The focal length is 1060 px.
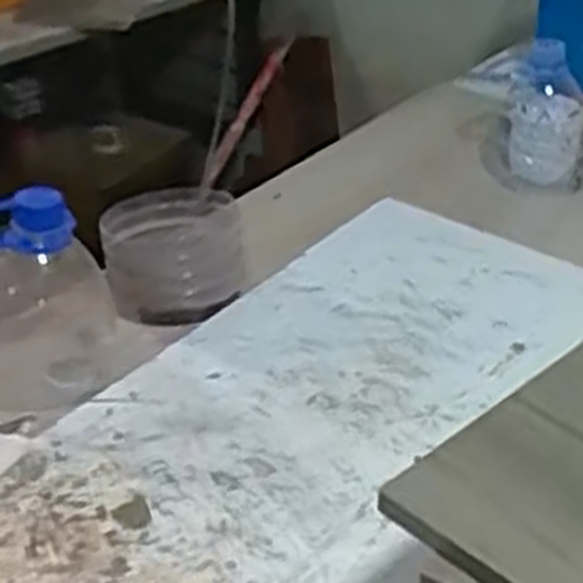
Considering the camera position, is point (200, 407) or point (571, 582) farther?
point (200, 407)

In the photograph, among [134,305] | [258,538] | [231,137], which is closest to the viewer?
[258,538]

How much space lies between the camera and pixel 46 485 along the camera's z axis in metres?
0.625

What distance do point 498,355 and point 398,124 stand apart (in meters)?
0.404

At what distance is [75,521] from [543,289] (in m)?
0.387

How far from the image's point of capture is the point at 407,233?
2.859 feet

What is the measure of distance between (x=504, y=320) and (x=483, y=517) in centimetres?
36.2

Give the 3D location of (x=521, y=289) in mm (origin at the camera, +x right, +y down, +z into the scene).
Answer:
(175, -2, 800)

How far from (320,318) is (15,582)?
0.935 feet

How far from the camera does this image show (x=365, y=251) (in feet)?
2.788

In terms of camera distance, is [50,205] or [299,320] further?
[299,320]

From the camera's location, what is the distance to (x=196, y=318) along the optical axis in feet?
2.508

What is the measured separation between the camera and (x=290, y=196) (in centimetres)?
96.7

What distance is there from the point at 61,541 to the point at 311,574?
13.8 centimetres

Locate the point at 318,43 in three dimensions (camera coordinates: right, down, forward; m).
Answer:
(0.042, -0.385, 1.638)

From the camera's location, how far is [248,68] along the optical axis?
161.0 cm

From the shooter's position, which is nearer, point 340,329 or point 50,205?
point 50,205

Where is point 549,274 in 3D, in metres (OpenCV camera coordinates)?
(0.202, -0.013, 0.821)

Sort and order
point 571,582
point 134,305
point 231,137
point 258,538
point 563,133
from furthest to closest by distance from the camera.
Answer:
point 231,137
point 563,133
point 134,305
point 258,538
point 571,582

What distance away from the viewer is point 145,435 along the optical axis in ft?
2.173

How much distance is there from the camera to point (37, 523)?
604 millimetres

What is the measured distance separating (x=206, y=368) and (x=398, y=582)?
22.0cm

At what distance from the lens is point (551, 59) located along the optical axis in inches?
36.40
